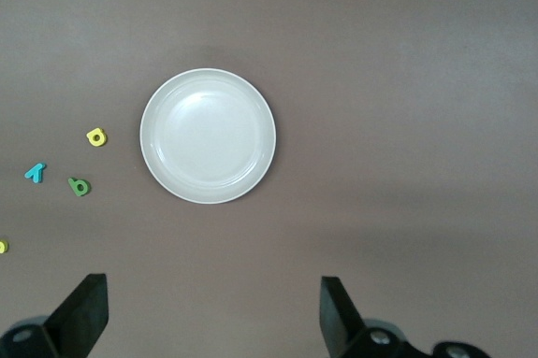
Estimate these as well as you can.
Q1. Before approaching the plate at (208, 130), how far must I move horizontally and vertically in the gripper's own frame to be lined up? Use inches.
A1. You'd move 1.4 inches left and 1.9 inches up.

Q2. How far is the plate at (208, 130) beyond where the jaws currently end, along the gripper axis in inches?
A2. Approx. 15.3 inches.

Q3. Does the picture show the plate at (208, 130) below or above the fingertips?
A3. In the picture, the plate at (208, 130) is above the fingertips.

